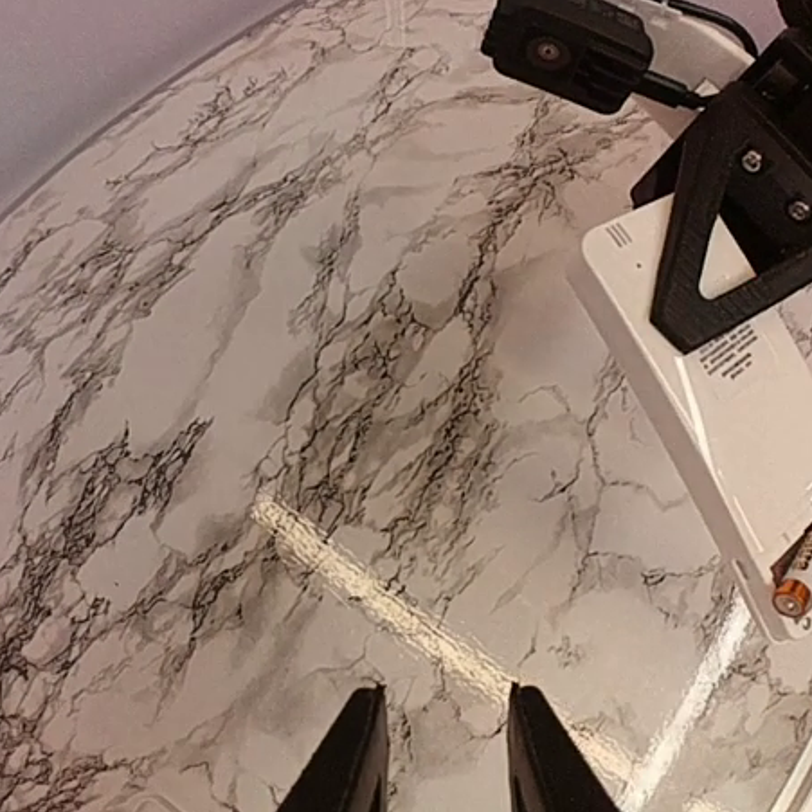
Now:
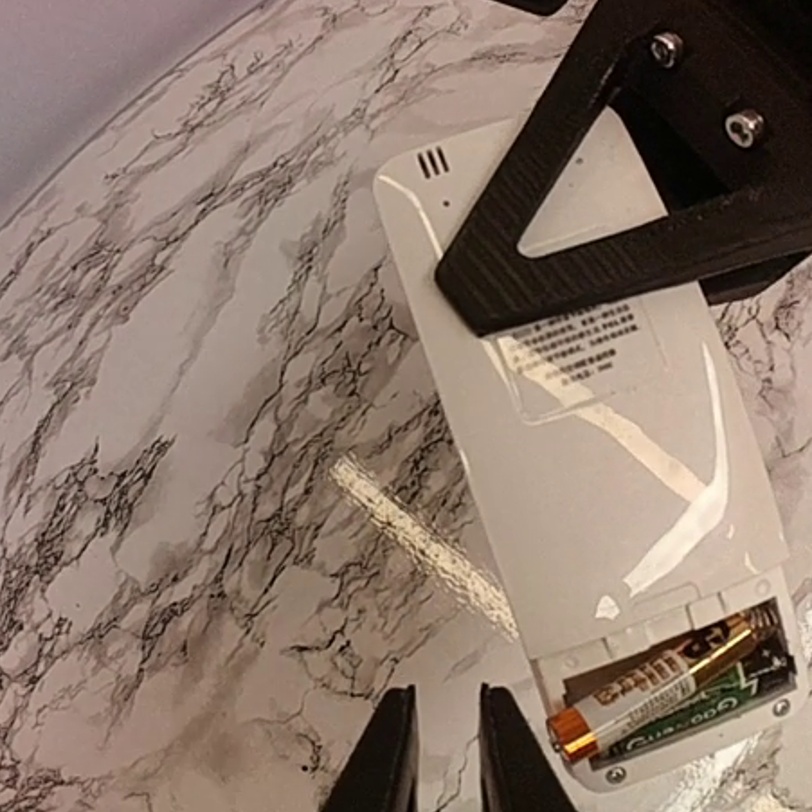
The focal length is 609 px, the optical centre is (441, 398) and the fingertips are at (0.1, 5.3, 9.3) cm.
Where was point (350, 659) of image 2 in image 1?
[406, 602]
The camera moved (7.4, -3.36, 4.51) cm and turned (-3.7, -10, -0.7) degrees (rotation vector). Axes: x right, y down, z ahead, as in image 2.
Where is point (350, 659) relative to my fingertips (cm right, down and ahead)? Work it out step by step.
In image 1: (406, 602)
Lens distortion: noticeable, but triangulation still works here
Without the rotation = (406, 602) rotated by (3.7, 10, 0.7) degrees = (510, 560)
Disparity in x = 510 - 350 = 160 px
Pixels from centre = 510 - 441 = 69 px
Depth = (focal length * move right - pixels from centre * move ahead) / disparity = (609 * 7.4 - 69 * 4.51) / 160 = (4506.6 - 311.19) / 160 = 4195.41 / 160 = 26.2 cm
Right of the camera ≈ -4.2 cm
Down from the camera ≈ 12.1 cm
Offset = (right, down, depth) - fingertips = (-4.2, 12.1, 26.2) - (0.1, 5.3, 9.3) = (-4.3, 6.8, 16.9) cm
Between the fingers? no
